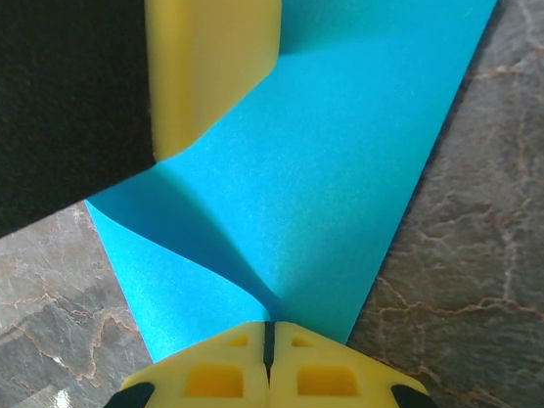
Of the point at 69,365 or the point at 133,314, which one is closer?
the point at 133,314

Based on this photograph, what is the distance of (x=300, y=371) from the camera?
0.230 ft

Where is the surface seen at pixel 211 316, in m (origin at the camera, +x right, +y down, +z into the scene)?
(-0.017, 0.031, 0.106)

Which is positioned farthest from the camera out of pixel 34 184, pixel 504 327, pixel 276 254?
pixel 276 254

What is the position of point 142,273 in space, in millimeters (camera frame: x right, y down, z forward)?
(-40, 21, 118)

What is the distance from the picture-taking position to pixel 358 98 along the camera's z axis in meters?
0.070

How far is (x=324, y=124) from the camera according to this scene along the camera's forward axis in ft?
0.247

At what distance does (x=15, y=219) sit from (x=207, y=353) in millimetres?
44

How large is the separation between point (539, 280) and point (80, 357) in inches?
7.26

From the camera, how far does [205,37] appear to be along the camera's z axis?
1.93 inches

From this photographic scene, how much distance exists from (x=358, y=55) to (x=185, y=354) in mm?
65

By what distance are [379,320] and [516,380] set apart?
2.5 centimetres

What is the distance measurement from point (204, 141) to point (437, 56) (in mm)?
56

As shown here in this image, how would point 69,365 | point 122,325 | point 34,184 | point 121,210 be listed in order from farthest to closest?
point 69,365, point 122,325, point 121,210, point 34,184

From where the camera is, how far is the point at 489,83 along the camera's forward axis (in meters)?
0.060

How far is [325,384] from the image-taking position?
7.2cm

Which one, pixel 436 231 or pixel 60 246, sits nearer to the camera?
pixel 436 231

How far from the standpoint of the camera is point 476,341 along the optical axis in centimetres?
6.9

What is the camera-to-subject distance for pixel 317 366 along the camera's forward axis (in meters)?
0.071

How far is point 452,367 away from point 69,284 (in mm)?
155

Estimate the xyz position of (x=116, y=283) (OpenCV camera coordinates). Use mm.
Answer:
(-58, 30, 143)

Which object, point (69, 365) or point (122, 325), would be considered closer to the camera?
point (122, 325)

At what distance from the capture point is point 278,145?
0.270 feet
